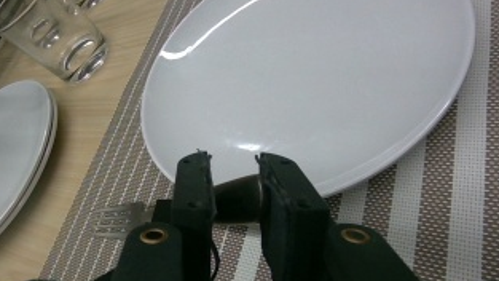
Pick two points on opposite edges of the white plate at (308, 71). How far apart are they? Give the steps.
Actual size ~ 19.6 cm
Edges: (147, 81), (461, 81)
Size in pixels = 461 - 147 = 314 px
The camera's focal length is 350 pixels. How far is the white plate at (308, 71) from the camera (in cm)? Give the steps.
Depth = focal length * actual size / size in pixels = 350 * 19.6 / 314 = 21.8 cm
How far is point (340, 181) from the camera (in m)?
0.158
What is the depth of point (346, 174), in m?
0.158
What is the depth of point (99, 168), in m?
0.277
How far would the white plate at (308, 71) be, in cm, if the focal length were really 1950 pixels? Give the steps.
Depth = focal length * actual size / size in pixels = 1950 * 19.6 / 314 = 121.7 cm
